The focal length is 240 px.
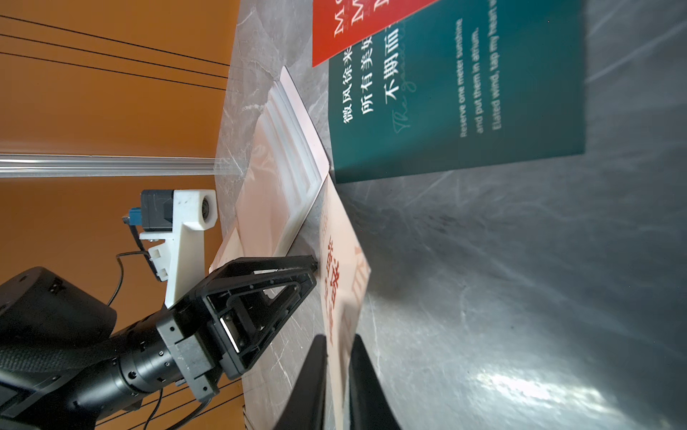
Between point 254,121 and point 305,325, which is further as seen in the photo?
point 254,121

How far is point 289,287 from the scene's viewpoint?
0.694 feet

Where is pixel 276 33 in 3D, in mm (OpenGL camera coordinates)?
(-68, 189, -277)

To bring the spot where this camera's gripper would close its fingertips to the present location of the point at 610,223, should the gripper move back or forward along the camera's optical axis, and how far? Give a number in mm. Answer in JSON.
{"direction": "back", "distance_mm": 23}

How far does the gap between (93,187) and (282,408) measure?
0.784 m

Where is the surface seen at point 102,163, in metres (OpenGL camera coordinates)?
(-0.695, 0.127, -0.713)

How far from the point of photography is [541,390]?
0.090m

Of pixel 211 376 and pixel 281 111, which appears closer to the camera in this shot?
pixel 211 376

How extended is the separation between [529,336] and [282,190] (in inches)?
9.20

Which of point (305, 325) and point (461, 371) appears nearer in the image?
point (461, 371)

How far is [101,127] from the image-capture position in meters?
0.618

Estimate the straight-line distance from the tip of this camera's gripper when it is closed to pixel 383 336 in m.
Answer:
0.079

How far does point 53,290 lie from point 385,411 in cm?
23.2

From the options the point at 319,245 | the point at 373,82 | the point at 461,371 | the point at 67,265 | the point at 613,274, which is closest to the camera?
the point at 613,274

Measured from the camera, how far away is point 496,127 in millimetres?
95

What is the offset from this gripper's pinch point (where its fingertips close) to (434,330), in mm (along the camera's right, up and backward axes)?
(52, -9, -33)

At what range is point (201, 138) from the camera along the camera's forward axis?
2.463 feet

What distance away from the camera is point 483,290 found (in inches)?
4.14

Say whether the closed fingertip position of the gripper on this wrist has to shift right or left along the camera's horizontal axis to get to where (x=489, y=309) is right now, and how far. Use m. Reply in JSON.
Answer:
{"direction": "right", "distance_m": 0.065}

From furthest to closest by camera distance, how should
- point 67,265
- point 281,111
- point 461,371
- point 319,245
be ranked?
point 67,265 → point 281,111 → point 319,245 → point 461,371

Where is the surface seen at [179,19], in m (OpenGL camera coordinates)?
(-0.291, 0.329, -0.445)

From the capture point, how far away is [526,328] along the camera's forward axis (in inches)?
3.64

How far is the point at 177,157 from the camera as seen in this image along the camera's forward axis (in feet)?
2.646

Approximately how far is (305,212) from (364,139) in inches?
4.21

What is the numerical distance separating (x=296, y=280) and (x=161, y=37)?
543 millimetres

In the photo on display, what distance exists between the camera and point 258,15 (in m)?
0.325
